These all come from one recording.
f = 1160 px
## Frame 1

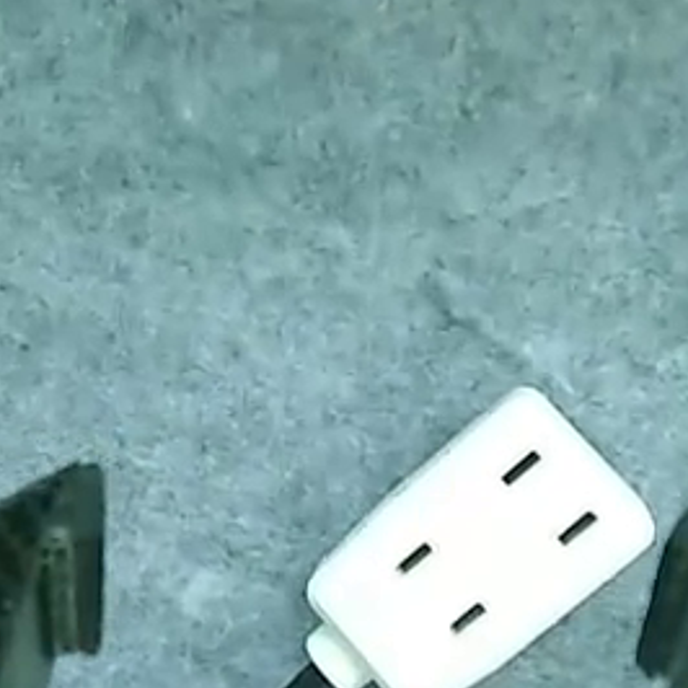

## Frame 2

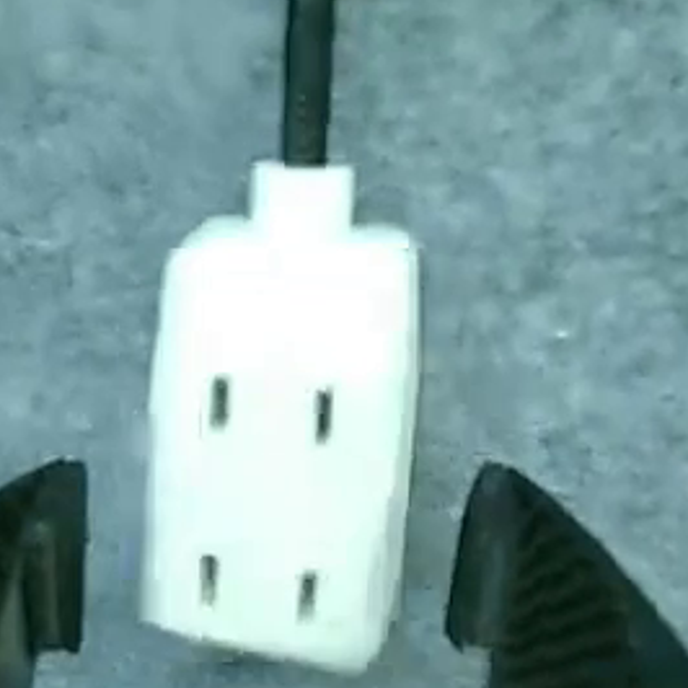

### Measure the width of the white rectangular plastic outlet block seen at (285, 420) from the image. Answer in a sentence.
For the white rectangular plastic outlet block seen at (285, 420), the width is 3.1 centimeters.

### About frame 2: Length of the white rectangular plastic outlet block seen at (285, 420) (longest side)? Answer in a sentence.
In real life, the white rectangular plastic outlet block seen at (285, 420) is about 5.8 centimeters long.

